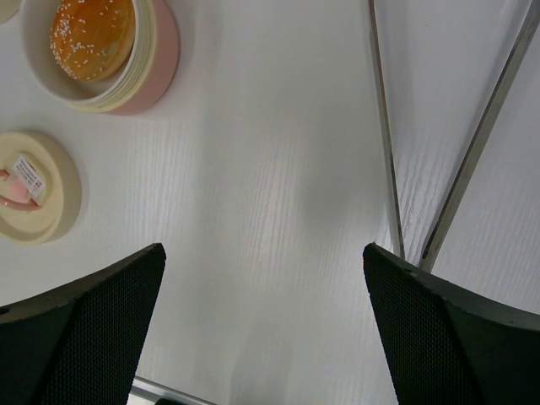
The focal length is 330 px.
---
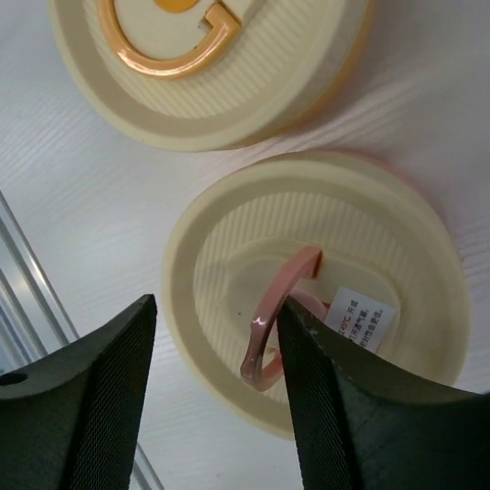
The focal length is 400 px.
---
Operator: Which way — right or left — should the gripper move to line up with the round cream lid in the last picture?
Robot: right
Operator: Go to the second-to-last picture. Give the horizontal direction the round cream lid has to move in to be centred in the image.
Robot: right
